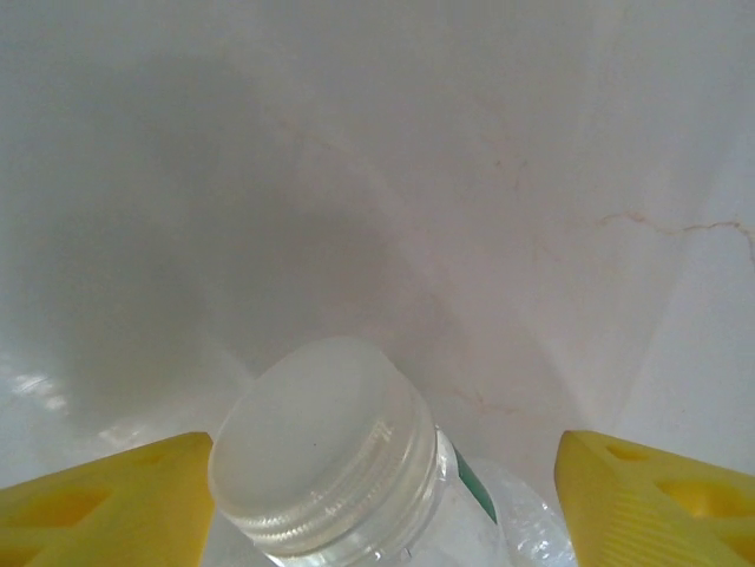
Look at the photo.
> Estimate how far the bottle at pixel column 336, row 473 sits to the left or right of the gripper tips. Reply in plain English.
Estimate: 8 millimeters to the left.
